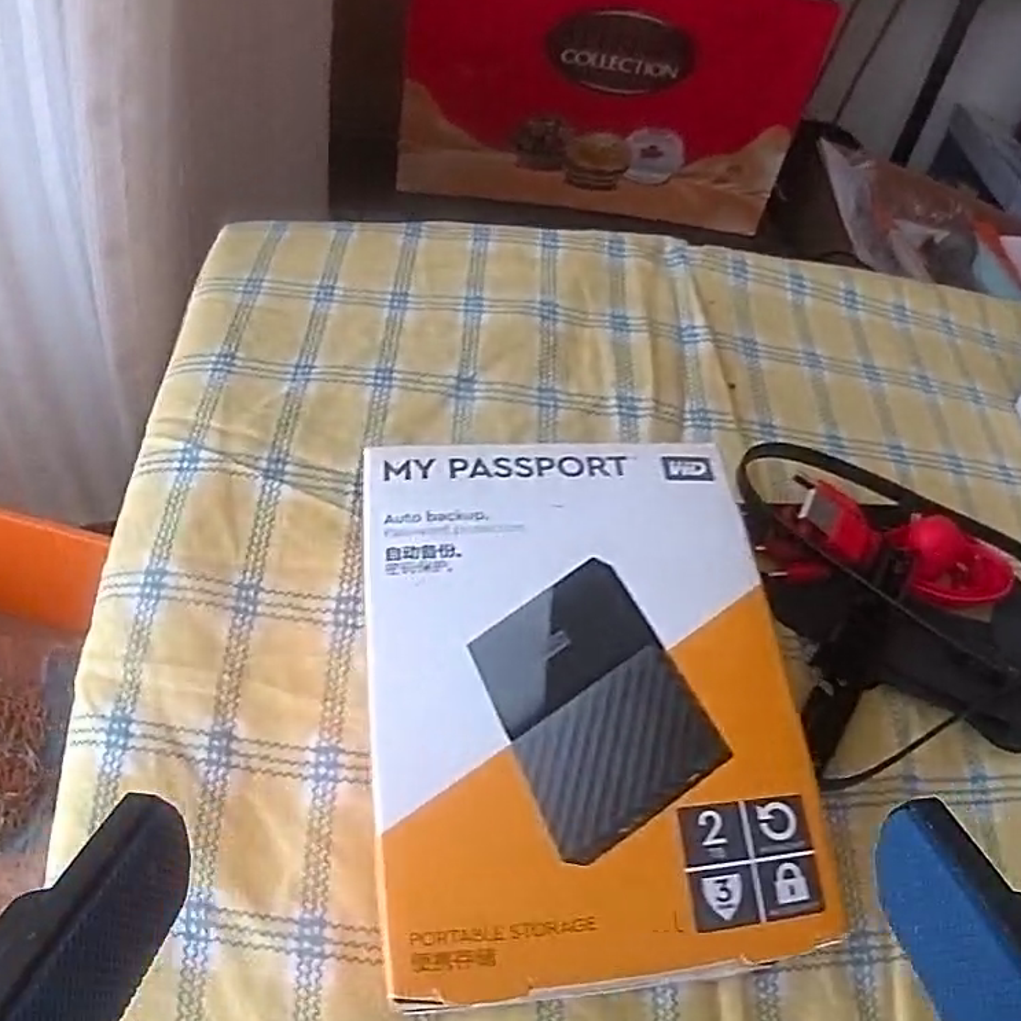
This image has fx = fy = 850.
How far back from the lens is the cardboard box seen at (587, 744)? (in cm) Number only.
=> 18.4
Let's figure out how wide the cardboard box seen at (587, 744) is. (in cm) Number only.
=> 9.9
